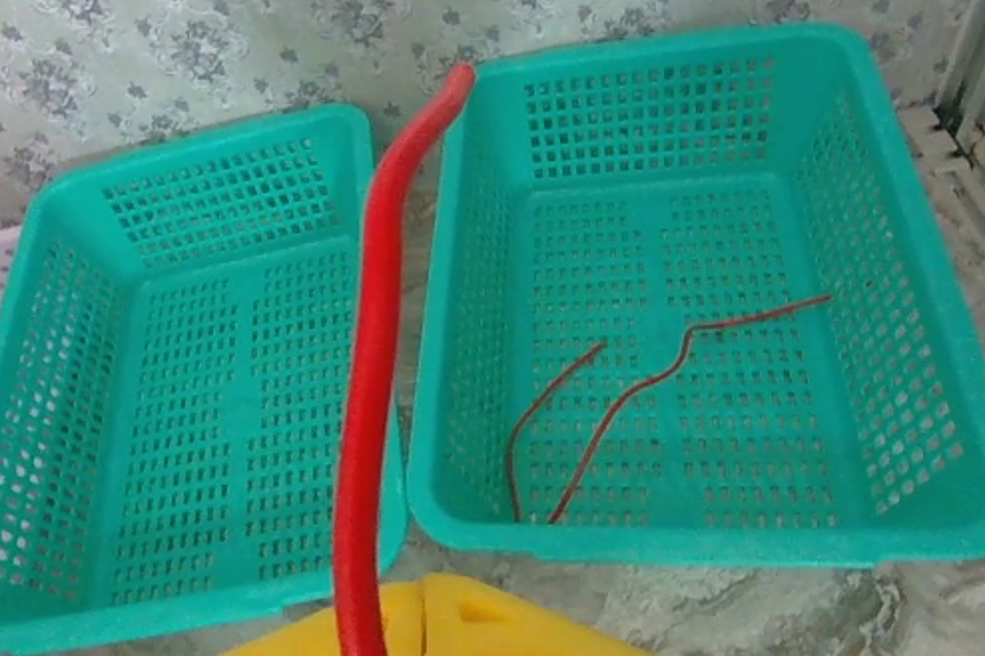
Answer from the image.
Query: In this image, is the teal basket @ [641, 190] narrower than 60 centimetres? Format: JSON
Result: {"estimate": true}
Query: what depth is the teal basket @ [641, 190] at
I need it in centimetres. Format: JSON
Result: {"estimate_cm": 58.0}
